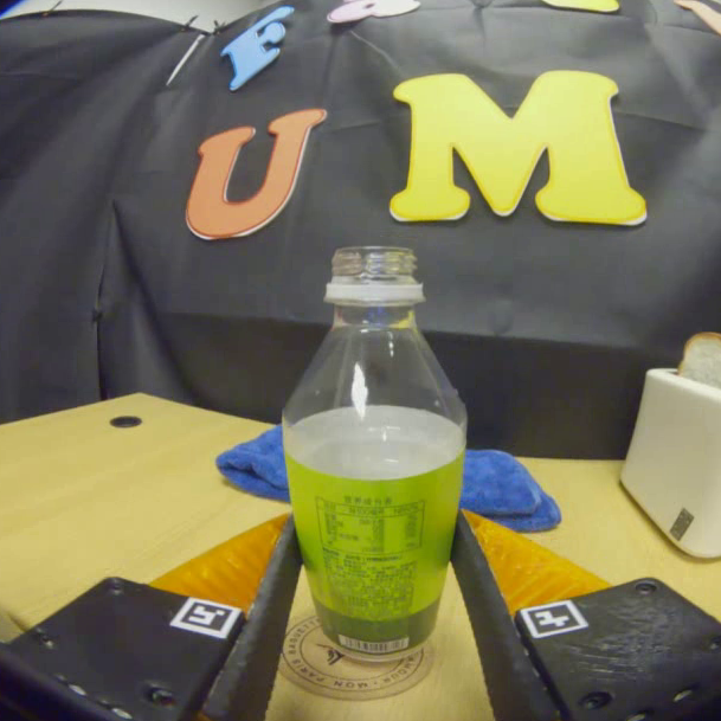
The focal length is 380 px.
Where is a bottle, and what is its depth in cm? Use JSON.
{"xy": [372, 419], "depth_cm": 10.6}
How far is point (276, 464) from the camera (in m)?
0.36
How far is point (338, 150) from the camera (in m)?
0.56
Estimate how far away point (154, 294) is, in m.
0.72
